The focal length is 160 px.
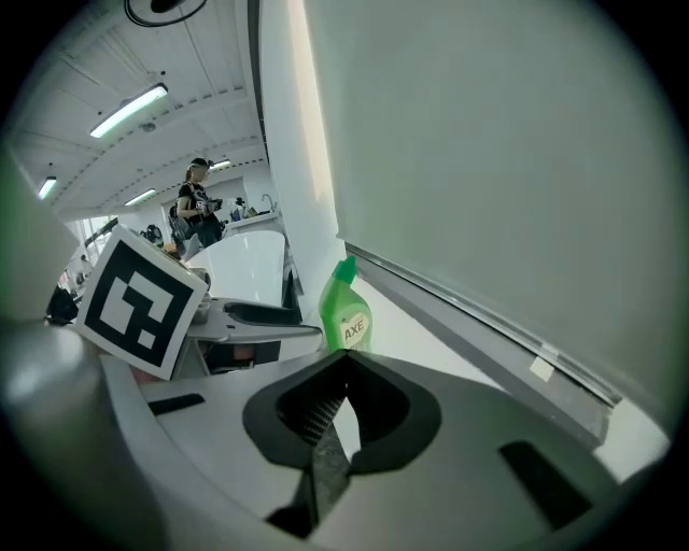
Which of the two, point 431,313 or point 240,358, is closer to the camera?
point 240,358

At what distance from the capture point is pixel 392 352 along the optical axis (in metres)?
0.331

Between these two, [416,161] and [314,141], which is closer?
[416,161]

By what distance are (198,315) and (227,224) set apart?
150.7 cm

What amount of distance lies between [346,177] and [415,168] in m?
0.249

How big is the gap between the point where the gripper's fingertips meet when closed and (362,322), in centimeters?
15.2

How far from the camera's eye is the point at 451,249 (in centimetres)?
16.7

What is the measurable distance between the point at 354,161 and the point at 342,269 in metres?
0.263

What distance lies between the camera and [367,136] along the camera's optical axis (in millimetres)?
245

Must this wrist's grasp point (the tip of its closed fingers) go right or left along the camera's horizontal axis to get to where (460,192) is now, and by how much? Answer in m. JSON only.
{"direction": "right", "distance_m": 0.123}

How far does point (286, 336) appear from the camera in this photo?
131 millimetres

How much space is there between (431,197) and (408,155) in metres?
0.069

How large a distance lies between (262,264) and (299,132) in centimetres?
76.3

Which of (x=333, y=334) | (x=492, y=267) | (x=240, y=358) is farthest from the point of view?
(x=333, y=334)

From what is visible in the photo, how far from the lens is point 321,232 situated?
566mm

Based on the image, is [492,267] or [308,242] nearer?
[492,267]

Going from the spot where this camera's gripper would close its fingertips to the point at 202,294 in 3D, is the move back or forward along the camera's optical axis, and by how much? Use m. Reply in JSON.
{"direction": "back", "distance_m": 0.034}

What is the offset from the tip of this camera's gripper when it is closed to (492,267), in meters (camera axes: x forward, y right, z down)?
(0.018, 0.147, -0.058)

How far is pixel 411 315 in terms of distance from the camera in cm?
41.4

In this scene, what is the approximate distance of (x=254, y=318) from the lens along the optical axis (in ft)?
0.562

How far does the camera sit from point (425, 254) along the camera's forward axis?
0.685ft

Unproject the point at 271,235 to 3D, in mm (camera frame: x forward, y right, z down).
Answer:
(1038, -507, -255)

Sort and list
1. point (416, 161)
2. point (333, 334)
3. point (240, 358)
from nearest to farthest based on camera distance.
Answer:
point (240, 358)
point (416, 161)
point (333, 334)

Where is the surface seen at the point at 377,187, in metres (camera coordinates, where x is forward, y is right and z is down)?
(0.274, 0.057, -0.154)

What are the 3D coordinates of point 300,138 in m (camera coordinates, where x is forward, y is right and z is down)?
(0.432, -0.148, -0.438)

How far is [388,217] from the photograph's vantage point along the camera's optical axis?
0.886 feet

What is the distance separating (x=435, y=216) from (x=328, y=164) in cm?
44.9
